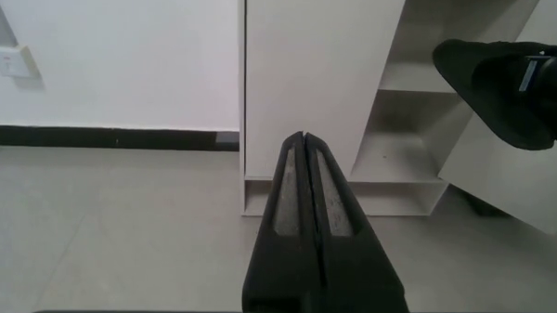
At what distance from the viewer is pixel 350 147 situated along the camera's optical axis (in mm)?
551

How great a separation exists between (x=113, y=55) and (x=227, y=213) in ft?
1.368

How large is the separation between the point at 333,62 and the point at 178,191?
1.474 ft

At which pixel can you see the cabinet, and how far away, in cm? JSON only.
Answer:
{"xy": [317, 77], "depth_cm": 45.6}

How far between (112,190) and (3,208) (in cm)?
20.9

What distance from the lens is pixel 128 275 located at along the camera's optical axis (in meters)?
0.539

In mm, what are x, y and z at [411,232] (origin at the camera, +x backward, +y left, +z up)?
(-677, -298, -171)

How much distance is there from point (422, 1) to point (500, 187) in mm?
384

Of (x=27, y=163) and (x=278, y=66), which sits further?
(x=27, y=163)

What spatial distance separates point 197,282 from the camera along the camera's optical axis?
541 millimetres

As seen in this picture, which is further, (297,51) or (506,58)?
(297,51)

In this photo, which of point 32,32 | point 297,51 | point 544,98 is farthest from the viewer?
point 32,32

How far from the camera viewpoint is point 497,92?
0.309 m

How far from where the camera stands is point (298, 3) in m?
0.388

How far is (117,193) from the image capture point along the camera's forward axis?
671mm

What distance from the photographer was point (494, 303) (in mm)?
578

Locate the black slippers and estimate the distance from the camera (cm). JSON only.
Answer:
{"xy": [503, 87], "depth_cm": 30.9}

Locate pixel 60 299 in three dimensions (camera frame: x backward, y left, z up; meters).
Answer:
(-0.499, 0.363, -0.238)

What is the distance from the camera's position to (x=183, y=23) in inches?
24.16
